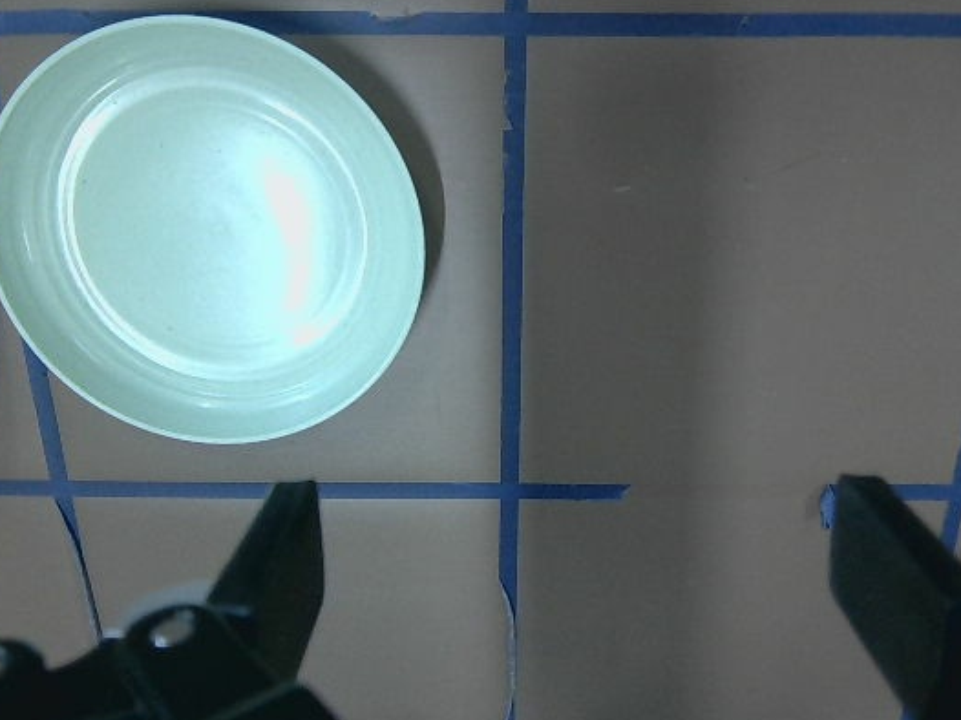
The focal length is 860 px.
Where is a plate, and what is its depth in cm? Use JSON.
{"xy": [200, 220], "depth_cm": 39.6}
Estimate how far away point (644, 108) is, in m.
0.384
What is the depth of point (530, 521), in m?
0.458
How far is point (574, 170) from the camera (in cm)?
39.4
